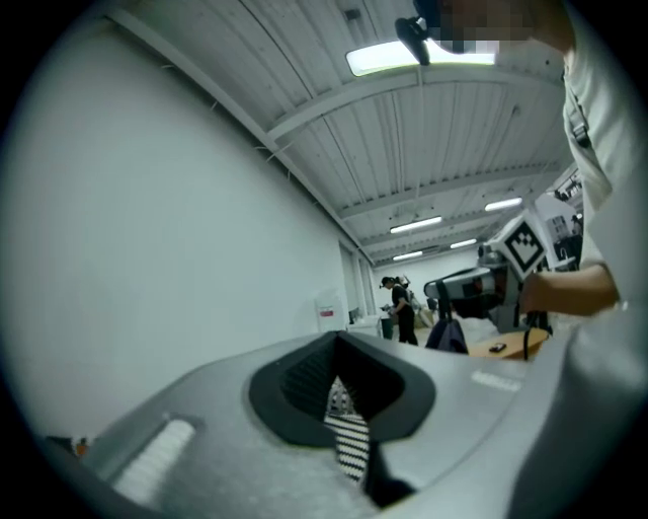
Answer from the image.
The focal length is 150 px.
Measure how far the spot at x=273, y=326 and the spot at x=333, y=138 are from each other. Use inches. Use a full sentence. The distance from the spot at x=273, y=326 to the spot at x=333, y=138 is 91.4 inches.
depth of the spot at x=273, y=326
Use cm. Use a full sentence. From the viewpoint of this photo, the spot at x=273, y=326 is 124.7 centimeters away.
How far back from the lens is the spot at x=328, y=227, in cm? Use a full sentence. The spot at x=328, y=227 appears at a camera distance of 306.9 centimeters.
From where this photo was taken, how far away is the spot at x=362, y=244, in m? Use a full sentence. Seen from the camera, the spot at x=362, y=244 lies at a depth of 4.524 meters.
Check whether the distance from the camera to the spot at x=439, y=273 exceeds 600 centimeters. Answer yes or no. no
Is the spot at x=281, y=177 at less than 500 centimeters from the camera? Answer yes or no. yes
